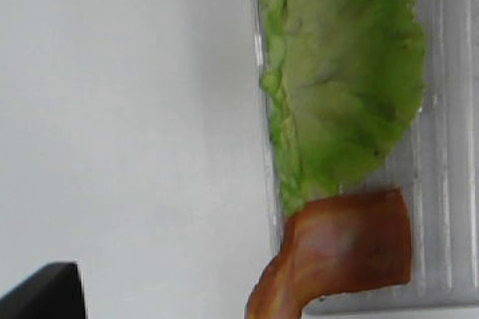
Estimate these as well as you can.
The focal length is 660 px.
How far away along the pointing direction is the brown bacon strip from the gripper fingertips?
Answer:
approximately 0.141 m
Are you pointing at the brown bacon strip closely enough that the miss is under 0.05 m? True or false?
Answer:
false
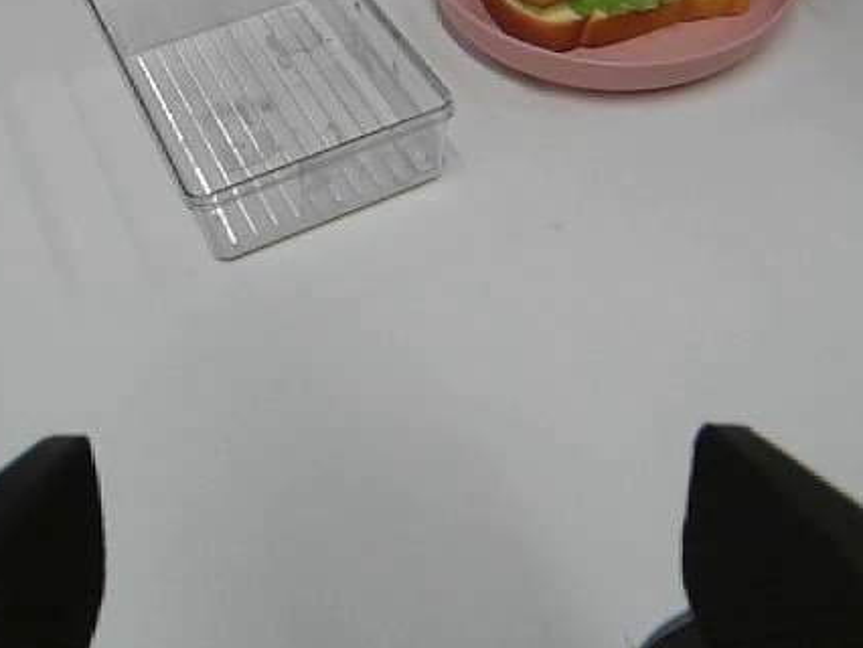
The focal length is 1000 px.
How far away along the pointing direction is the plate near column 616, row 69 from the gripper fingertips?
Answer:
approximately 0.408 m
